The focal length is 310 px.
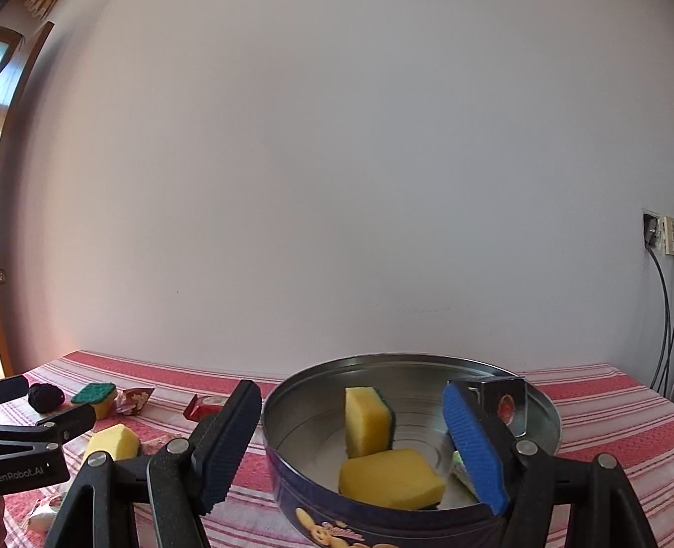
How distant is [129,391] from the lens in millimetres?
323

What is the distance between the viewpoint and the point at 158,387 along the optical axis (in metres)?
0.408

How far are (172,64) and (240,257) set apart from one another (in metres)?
0.401

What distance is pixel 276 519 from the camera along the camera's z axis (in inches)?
7.30

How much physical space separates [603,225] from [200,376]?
0.753m

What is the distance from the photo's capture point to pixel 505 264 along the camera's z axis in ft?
1.348

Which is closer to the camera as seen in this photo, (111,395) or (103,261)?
(111,395)

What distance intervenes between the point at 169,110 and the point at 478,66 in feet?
1.710

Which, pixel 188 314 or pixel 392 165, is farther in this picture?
pixel 188 314

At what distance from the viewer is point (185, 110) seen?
413 millimetres

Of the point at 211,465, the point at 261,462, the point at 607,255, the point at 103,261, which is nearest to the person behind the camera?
the point at 211,465

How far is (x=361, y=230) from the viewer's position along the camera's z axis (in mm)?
431

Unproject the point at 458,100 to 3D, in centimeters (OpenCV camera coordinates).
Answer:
(17.9, -26.9, 38.3)

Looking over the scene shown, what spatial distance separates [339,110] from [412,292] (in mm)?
293

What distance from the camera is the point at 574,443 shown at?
0.230 metres

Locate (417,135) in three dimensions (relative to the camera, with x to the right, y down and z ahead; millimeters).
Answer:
(115, -204, 399)

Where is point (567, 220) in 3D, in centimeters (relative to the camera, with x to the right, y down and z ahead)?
(37.4, -9.6, 38.7)

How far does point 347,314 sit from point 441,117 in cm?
33.2

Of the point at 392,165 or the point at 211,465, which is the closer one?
the point at 211,465

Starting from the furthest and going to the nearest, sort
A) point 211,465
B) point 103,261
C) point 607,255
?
point 103,261, point 607,255, point 211,465

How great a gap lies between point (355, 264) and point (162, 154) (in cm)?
38.7

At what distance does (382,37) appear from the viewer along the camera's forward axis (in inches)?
14.65

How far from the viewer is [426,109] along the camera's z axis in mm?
391
